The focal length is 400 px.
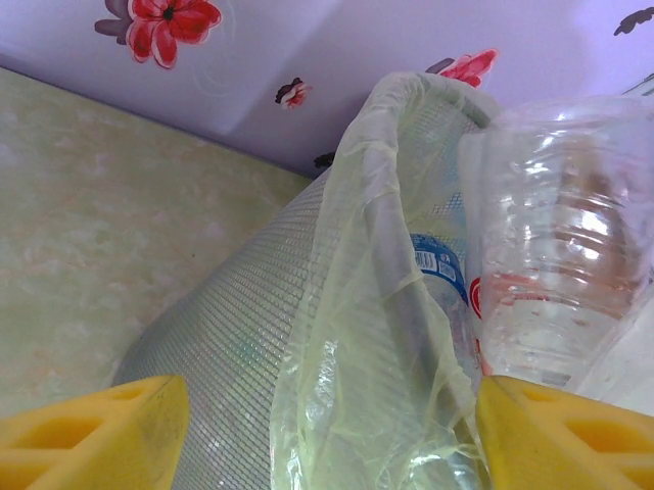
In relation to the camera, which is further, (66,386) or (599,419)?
(66,386)

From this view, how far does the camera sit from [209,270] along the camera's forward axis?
15.68 inches

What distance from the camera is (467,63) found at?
0.48 meters

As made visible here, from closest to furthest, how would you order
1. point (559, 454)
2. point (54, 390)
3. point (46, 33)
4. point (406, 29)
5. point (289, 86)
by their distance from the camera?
point (559, 454) → point (54, 390) → point (46, 33) → point (406, 29) → point (289, 86)

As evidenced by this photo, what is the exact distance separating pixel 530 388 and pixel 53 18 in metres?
0.42

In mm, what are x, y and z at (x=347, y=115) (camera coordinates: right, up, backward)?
(27, 166, -516)

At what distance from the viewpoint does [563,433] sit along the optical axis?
0.211 ft

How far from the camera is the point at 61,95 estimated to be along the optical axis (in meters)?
0.36

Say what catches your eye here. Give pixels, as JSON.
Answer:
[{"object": "clear bottle", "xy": [563, 245]}, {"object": "blue-label bottle", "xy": [441, 267]}, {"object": "liner", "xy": [337, 336]}]

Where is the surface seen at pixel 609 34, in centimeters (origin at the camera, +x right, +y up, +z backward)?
(34.9, 26.1, -49.2)

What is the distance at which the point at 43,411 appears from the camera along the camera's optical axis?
7.2 centimetres

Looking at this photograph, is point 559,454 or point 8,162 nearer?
point 559,454

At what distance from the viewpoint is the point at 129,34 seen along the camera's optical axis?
1.158 ft

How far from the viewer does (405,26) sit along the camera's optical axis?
0.41 metres

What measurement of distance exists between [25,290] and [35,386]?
6.8 centimetres

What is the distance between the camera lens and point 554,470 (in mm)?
63

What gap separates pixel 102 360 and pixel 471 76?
1.657ft

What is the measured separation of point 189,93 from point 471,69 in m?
0.34
